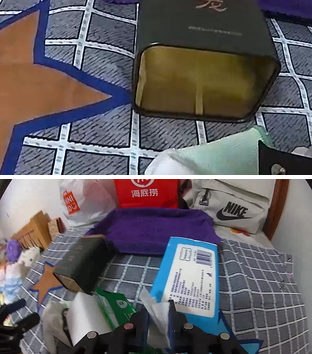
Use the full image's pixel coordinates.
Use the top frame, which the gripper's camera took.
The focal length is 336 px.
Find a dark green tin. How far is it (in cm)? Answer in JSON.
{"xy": [201, 24], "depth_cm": 17.9}
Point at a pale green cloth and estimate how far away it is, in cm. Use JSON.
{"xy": [223, 160], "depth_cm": 18.7}
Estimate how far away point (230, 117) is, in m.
0.22
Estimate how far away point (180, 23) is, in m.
0.18
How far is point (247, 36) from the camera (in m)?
0.18
